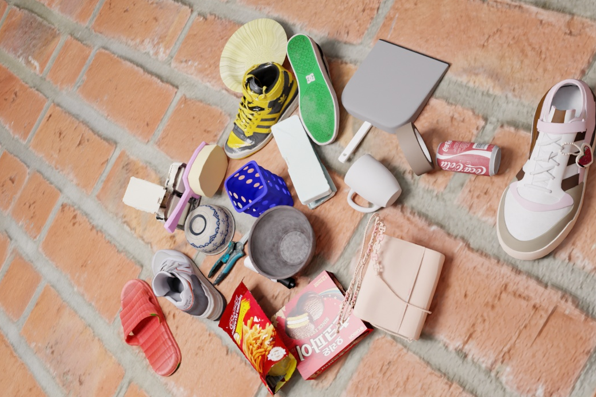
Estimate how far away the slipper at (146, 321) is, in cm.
119.5
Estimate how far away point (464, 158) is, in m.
0.88
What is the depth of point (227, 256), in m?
1.13
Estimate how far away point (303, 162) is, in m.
1.05
